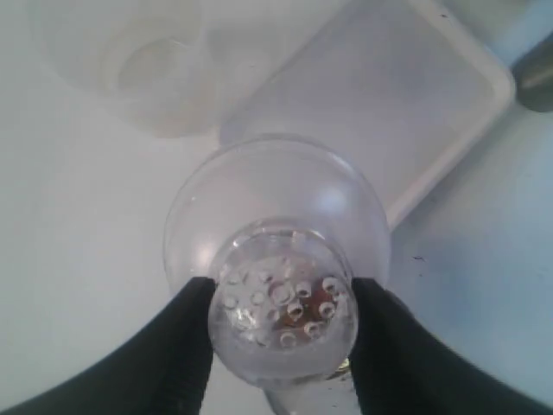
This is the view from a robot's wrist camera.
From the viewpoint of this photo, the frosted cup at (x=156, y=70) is 386 mm away.
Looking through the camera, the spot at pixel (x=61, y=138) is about 375 mm away.
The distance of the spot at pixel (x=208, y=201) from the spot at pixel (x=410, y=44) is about 305 mm.
